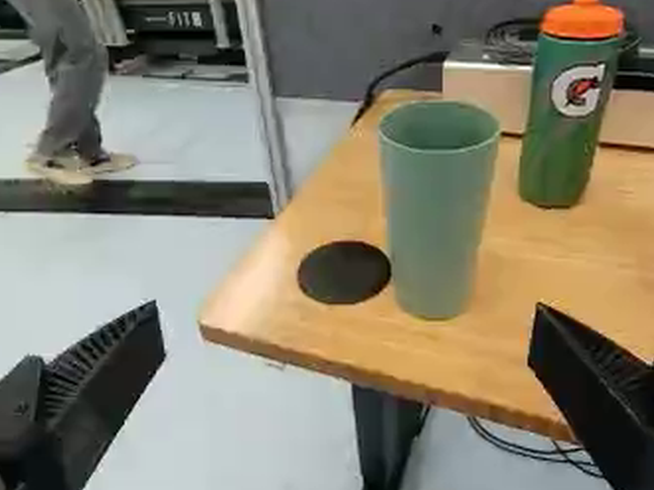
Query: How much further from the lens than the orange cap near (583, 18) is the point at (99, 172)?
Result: 173.7 centimetres
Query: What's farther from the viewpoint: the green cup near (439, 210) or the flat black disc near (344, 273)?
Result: the flat black disc
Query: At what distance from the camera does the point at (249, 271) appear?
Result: 47.6 centimetres
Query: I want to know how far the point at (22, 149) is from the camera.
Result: 246.2 centimetres
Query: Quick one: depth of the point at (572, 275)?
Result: 42.8 centimetres
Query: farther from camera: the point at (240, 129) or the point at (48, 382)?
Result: the point at (240, 129)
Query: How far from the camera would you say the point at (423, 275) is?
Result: 37.0 centimetres
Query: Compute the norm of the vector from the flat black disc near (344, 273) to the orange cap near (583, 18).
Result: 31.8 centimetres
